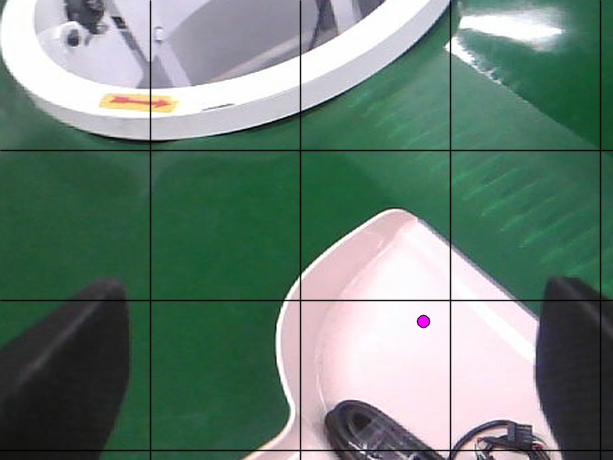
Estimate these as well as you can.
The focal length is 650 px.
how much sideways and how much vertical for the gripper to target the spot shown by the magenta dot Approximately 6.3 cm to the right and 20.2 cm down.
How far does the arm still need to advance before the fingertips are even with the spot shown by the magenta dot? Approx. 27.8 cm.
